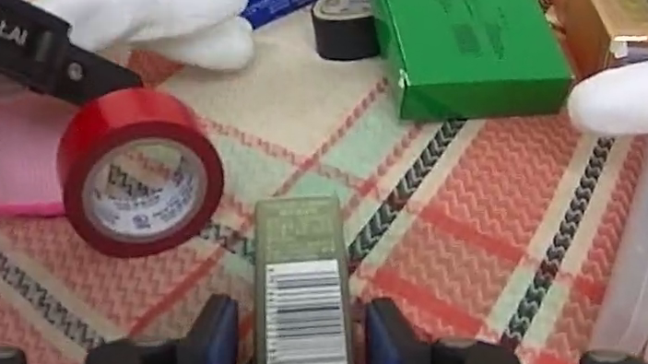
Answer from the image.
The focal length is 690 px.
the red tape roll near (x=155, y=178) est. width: 43 mm
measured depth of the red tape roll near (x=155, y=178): 197 mm
